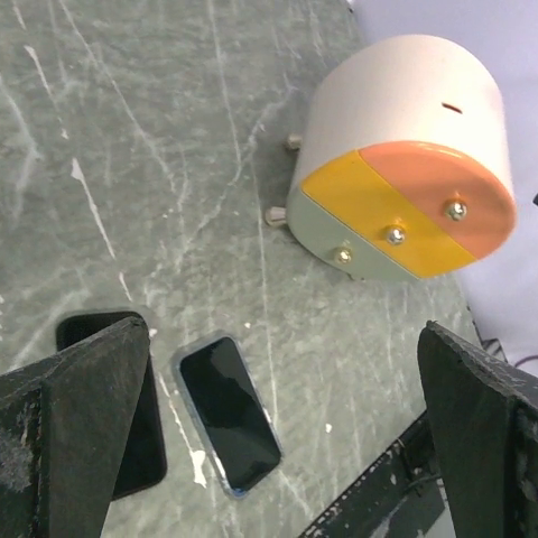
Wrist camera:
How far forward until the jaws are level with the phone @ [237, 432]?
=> around 3.8 inches
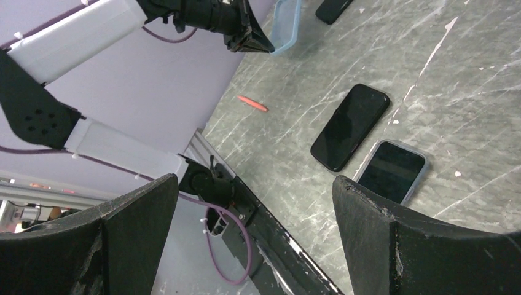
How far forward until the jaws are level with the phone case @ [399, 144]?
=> around 6.9 inches
